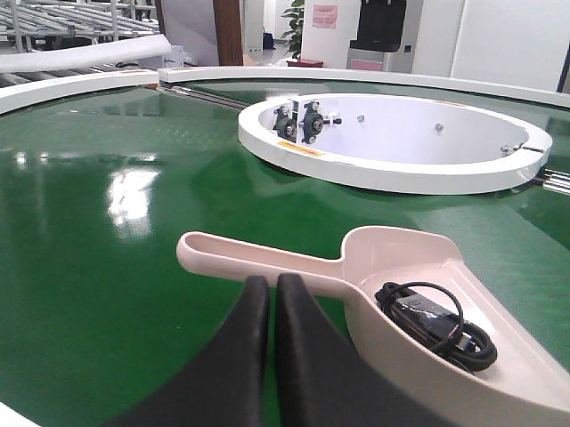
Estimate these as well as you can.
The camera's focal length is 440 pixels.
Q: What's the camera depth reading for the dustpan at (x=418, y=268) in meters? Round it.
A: 0.45
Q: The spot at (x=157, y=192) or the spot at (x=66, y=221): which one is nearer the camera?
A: spot at (x=66, y=221)
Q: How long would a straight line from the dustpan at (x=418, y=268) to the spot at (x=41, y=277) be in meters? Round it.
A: 0.36
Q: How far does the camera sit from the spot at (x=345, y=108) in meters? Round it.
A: 1.14
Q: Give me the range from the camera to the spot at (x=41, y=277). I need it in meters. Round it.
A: 0.40
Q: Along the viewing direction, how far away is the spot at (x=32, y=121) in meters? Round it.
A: 0.89
